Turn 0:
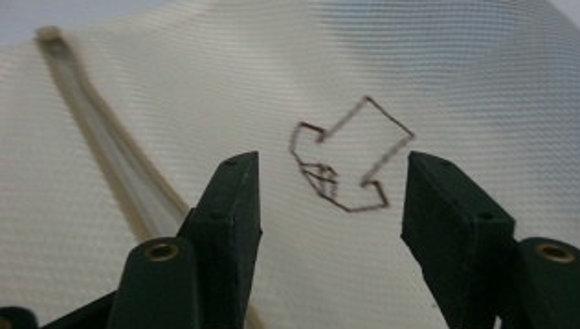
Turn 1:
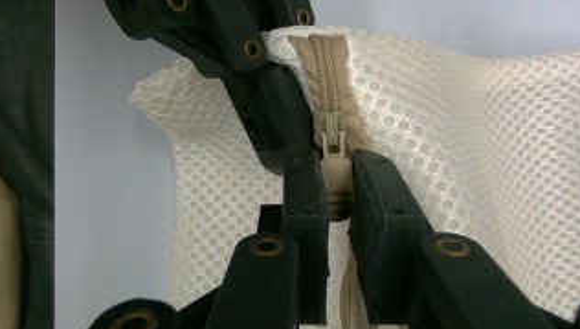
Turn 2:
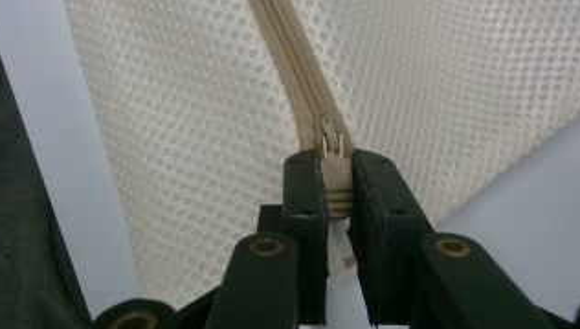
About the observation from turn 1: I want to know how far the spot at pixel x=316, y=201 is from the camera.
about 80 mm

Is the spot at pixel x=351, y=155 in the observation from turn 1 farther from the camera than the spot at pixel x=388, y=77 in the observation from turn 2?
no

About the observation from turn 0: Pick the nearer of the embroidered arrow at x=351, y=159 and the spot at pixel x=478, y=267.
the spot at pixel x=478, y=267

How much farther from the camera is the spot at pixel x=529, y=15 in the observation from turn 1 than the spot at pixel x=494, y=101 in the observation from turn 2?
49 mm

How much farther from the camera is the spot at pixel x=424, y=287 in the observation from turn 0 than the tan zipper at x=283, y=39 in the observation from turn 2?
66 mm

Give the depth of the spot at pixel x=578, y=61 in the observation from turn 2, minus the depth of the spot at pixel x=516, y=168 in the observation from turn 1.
-27 mm

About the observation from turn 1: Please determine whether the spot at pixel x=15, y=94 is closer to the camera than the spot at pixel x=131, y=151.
no

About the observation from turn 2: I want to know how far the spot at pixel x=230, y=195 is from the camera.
about 112 mm

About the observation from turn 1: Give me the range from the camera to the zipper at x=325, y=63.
about 97 mm

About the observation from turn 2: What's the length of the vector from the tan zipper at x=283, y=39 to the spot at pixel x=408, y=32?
about 52 mm

